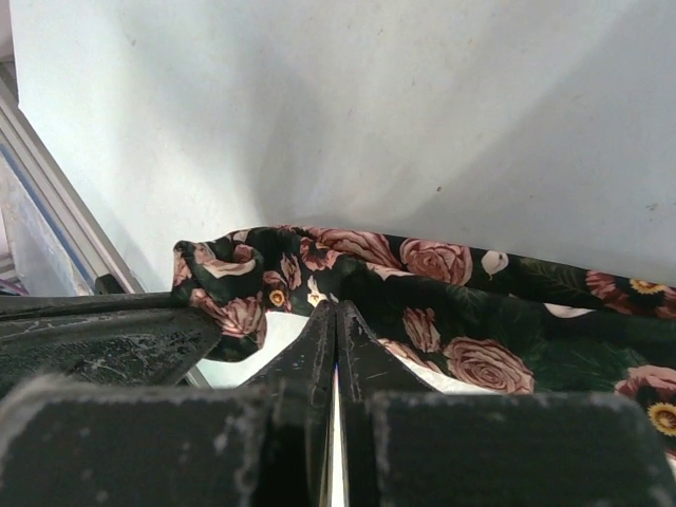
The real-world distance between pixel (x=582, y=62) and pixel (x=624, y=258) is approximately 0.043m.
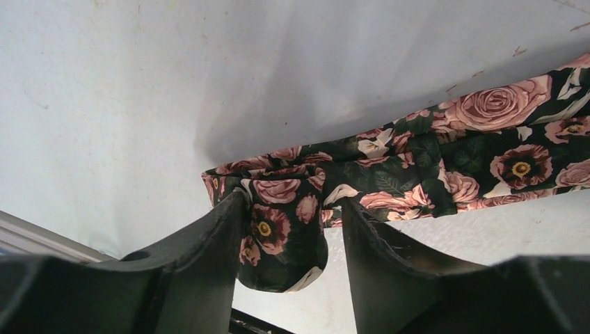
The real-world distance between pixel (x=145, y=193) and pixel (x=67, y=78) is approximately 0.088m.
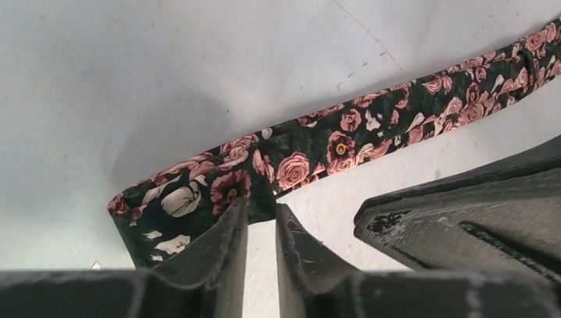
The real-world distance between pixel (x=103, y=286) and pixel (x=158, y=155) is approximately 0.126m.
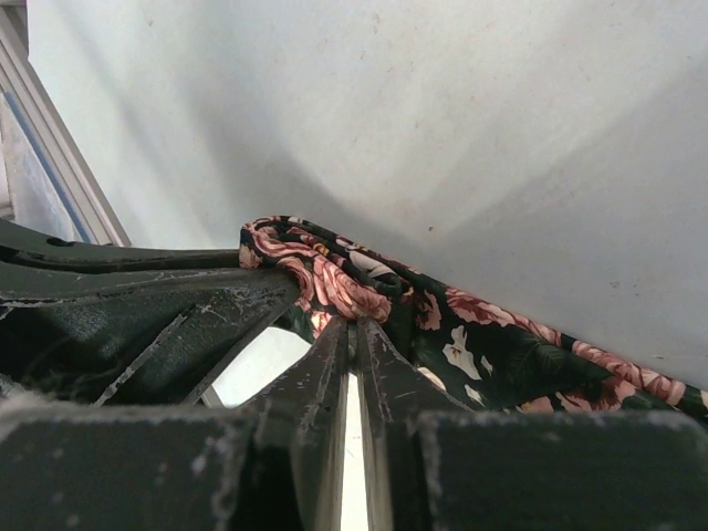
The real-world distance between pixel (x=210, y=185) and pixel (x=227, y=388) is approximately 0.131m.
